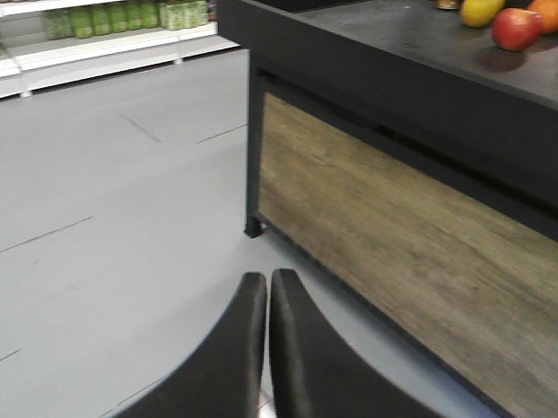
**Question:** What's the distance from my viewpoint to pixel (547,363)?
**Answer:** ~82.4 centimeters.

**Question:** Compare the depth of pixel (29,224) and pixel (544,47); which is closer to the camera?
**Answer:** Pixel (544,47).

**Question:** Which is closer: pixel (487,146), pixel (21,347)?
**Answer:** Pixel (487,146).

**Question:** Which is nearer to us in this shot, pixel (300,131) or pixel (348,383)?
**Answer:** Pixel (348,383).

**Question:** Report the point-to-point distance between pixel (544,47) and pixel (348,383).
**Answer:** ~119.9 centimeters.

